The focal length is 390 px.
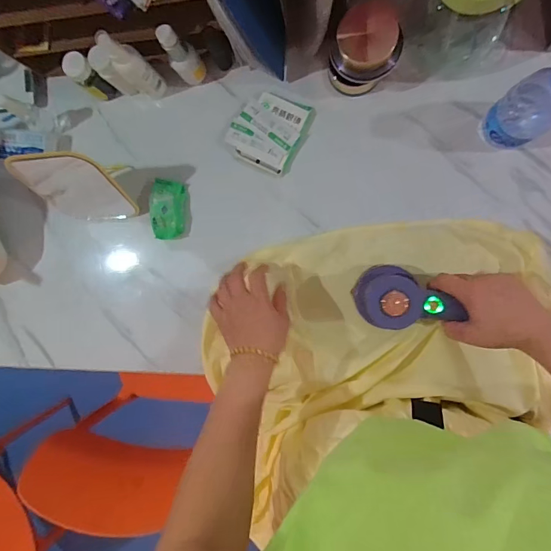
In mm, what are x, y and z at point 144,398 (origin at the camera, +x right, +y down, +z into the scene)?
(-328, 309, 970)

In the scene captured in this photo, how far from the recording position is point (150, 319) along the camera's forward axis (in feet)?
1.98

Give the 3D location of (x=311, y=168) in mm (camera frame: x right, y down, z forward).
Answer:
(51, -152, 551)

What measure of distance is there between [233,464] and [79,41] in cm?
60.8

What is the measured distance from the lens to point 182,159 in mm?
591

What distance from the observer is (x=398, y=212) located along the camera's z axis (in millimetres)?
553

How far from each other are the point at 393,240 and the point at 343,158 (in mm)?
136

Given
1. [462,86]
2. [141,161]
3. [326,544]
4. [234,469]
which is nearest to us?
[326,544]

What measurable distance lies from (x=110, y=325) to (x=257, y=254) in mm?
270

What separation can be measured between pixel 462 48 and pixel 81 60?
51.7cm

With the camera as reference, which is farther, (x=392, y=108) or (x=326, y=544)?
(x=392, y=108)

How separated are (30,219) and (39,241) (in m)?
0.04

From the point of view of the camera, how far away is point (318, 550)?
216 mm

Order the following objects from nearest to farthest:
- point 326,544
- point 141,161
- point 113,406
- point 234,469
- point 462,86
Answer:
1. point 326,544
2. point 234,469
3. point 462,86
4. point 141,161
5. point 113,406

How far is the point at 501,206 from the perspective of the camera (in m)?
0.53

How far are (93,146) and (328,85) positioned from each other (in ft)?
1.23

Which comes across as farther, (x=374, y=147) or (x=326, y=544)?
(x=374, y=147)

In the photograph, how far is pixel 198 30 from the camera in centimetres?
50.9

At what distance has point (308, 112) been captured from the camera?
0.55m

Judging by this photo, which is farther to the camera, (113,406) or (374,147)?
(113,406)

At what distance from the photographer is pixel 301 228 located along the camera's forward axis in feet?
1.86

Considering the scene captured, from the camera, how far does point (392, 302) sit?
1.495ft

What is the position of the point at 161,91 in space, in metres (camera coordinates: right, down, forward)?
(-0.172, -0.278, 0.583)
